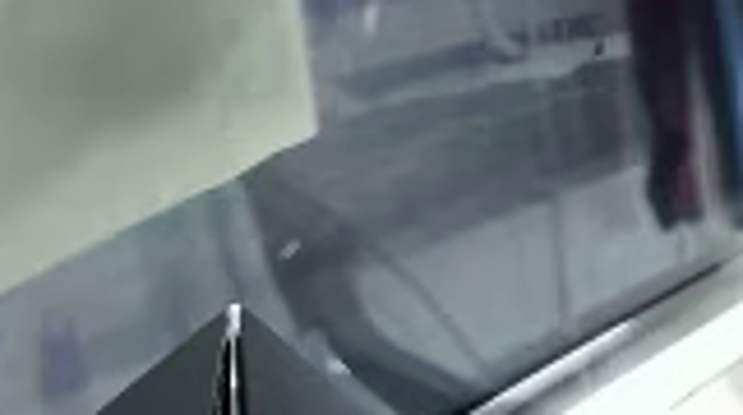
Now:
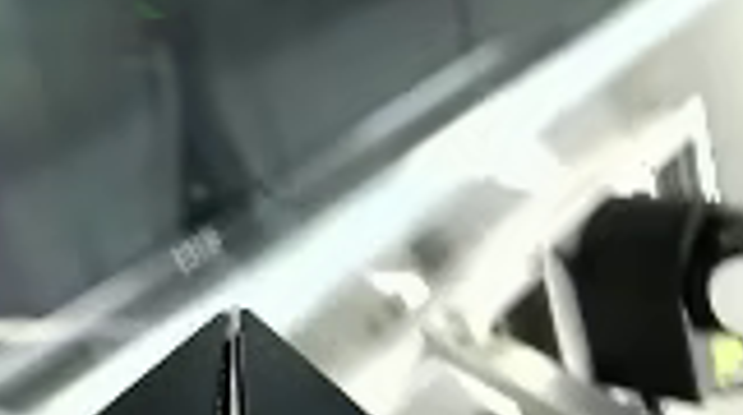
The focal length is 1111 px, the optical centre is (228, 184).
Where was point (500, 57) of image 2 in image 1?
[638, 325]
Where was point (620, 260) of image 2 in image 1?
out of view
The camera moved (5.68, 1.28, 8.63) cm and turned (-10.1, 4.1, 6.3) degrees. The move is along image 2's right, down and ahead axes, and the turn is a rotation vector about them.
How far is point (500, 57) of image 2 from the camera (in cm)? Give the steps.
In image 1: (638, 325)
Lens distortion: small
Corrected for the turn = (638, 325) rotated by (10.1, -4.1, -6.3) degrees = (551, 87)
Shift in x = 551 - 500 = 51 px
Pixels from centre = 551 - 228 = 323 px
Depth = (focal length * move right - pixels from centre * move ahead) / shift = (1111 * 5.68 - 323 * 8.63) / 51 = (6310.48 - 2787.49) / 51 = 3522.99 / 51 = 69.1 cm
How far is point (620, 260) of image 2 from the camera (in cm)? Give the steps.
In image 1: out of view, so can't triangulate
Depth ~ 69.8 cm
